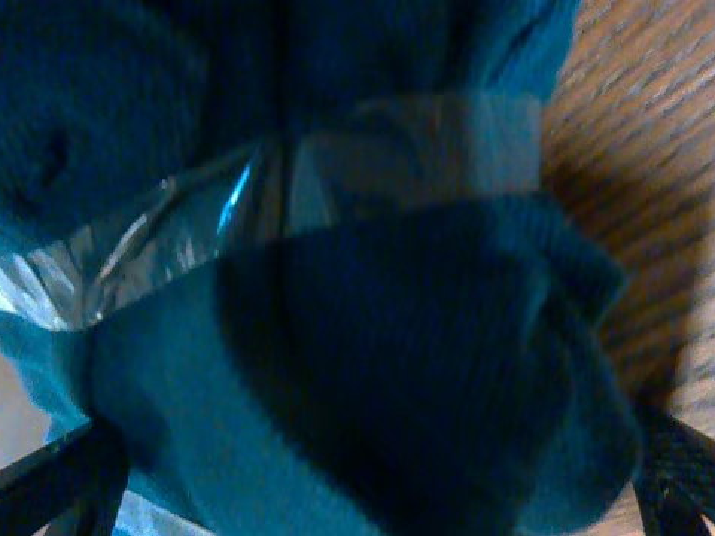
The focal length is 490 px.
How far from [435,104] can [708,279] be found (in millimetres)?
54

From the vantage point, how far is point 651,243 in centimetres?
8.1

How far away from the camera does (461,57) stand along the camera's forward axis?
6.9 cm

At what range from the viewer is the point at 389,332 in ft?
0.25

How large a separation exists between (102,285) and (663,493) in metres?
0.10

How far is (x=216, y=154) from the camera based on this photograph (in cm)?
7.5

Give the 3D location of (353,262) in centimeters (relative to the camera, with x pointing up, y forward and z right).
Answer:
(0.1, 7.5, -0.1)

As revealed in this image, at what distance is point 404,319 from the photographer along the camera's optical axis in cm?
7.4

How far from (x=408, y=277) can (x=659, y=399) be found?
55 mm

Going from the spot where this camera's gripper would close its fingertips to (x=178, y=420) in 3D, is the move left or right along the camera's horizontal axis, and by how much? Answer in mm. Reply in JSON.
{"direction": "left", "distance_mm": 30}

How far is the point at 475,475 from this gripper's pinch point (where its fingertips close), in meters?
0.03

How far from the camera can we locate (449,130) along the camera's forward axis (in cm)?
7.2

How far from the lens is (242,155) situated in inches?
2.93

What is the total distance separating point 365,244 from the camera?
7.5 cm

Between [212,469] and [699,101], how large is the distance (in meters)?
0.10

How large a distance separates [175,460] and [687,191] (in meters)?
0.10

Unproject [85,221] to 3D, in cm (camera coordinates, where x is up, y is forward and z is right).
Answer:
(0.8, 7.8, -4.4)

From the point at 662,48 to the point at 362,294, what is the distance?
5.8cm

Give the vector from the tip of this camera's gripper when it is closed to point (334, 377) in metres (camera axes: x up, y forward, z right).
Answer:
(0.017, -0.016, -0.003)

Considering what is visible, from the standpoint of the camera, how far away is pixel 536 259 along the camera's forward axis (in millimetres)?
77

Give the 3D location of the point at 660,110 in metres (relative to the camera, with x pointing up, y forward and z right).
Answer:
(0.024, 0.074, 0.047)
